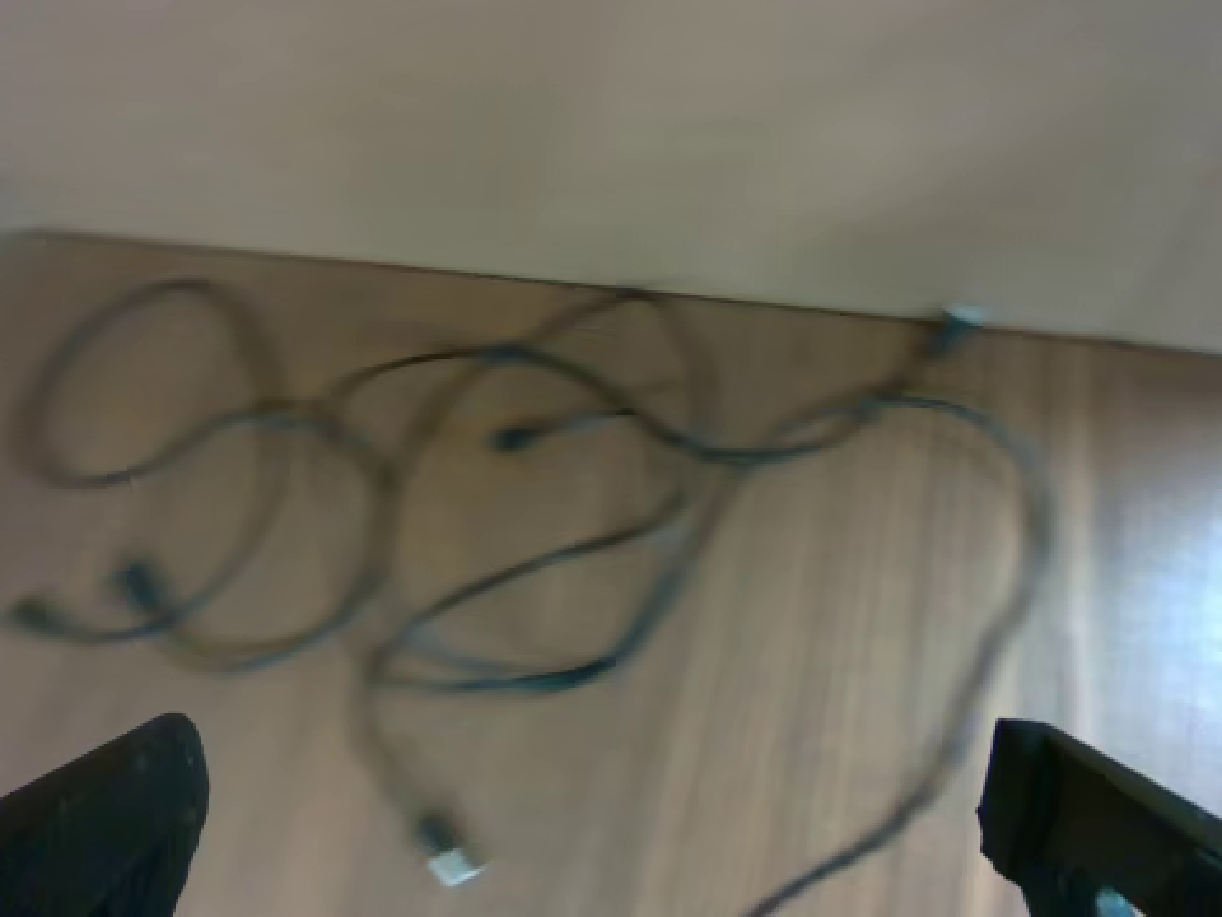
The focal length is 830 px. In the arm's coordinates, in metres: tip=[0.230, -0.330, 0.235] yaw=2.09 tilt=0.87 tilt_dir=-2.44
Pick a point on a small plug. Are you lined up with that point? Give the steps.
Small plug: at (454, 864)
Where the gripper would land if it went straight down: (745, 810)
Offset right in the picture ≈ -0.117 m
Offset up in the picture ≈ -0.021 m
Picture right, in the arm's axes = (cos(yaw), sin(yaw)) = (cos(2.09), sin(2.09)) = (-0.496, 0.868)
Picture up, in the arm's axes = (-sin(yaw), cos(yaw)) = (-0.868, -0.496)
Move = offset right × picture right + offset up × picture up = -0.117 × (-0.496, 0.868) + (-0.021) × (-0.868, -0.496) = (0.076, -0.091) m
Target = tip + move = (0.230, -0.330) + (0.076, -0.091) = (0.306, -0.421) m
Length of the move = √(0.076² + (-0.091)²) = 0.119 m
Lined up (within 0.02 m)? 0.119 ≥ 0.02, so no
